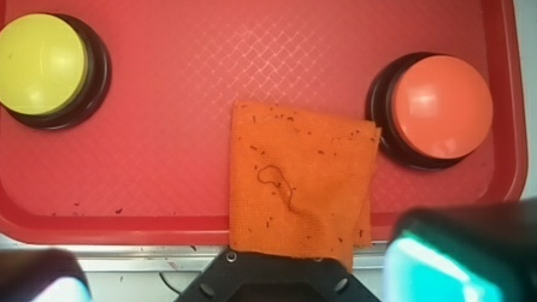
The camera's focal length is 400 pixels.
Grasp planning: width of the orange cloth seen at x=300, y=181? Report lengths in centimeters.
roughly 9.9 centimeters
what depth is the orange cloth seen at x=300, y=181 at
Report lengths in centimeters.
It's 27.3 centimeters away.
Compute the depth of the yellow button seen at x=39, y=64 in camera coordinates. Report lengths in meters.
Maybe 0.262 meters.
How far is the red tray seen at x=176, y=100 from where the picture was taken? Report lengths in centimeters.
That's 29.6 centimeters.
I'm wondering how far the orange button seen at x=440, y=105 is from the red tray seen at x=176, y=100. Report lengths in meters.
About 0.186 meters.
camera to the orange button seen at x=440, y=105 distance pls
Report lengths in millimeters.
The camera is 266 millimeters from the orange button seen at x=440, y=105.
